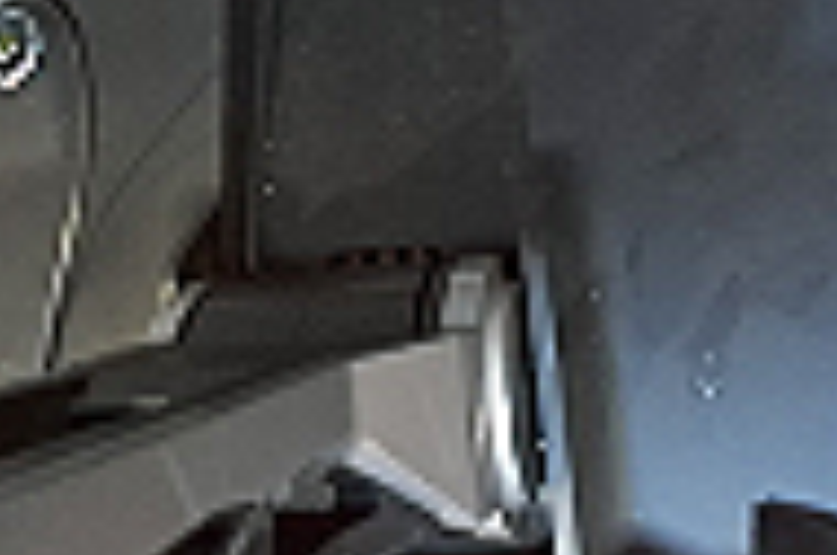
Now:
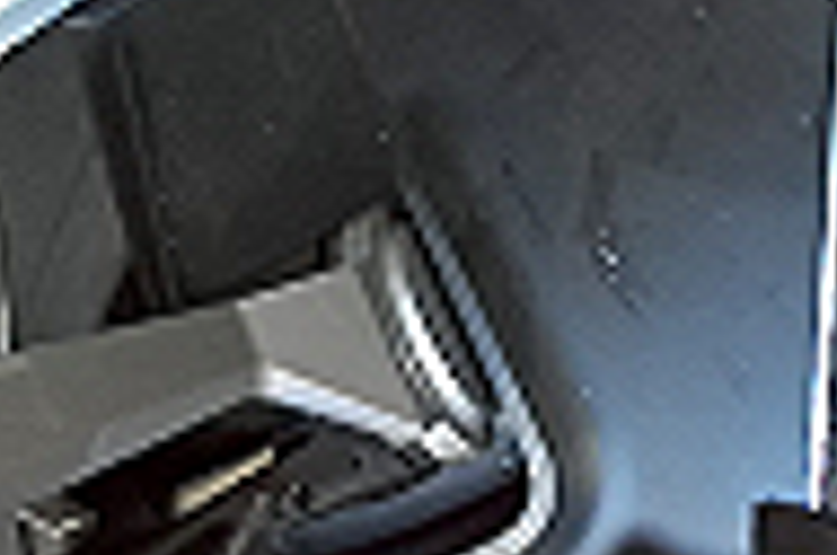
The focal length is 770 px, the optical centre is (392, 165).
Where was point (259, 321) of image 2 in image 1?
[364, 385]
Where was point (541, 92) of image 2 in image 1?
[697, 193]
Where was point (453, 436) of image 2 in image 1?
[500, 525]
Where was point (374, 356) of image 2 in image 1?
[454, 440]
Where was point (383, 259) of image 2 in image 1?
[486, 328]
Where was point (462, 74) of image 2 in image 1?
[619, 143]
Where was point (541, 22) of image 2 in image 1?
[723, 119]
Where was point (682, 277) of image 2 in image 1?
[777, 438]
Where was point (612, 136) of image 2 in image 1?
[755, 267]
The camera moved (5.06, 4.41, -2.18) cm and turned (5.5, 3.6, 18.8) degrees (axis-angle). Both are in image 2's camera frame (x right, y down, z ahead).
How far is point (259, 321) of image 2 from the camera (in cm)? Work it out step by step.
Same point in image 1: (364, 385)
Lens distortion: small
With the camera's turn undone = (364, 385) rotated by (-5.5, -3.6, -18.8) degrees = (402, 472)
Parallax in y = 472 − 321 = 151 px
Pixels from centre = 472 − 165 = 307 px
Depth = (focal length × move down − pixels from centre × move ahead) ÷ parallax = (770 × 4.41 − 307 × (-2.18)) ÷ 151 = (3395.7 − (-669.26)) ÷ 151 = 4064.96 ÷ 151 = 26.9 cm
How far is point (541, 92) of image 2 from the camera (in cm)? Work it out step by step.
Same point in image 1: (697, 193)
Lens distortion: small
With the camera's turn undone = (697, 193) rotated by (-5.5, -3.6, -18.8) degrees = (648, 174)
Parallax in x = 648 − 541 = 107 px
Pixels from centre = 648 − 392 = 256 px
Depth = (focal length × move right − pixels from centre × move ahead) ÷ parallax = (770 × 5.06 − 256 × (-2.18)) ÷ 107 = (3896.2 − (-558.08)) ÷ 107 = 4454.28 ÷ 107 = 41.6 cm
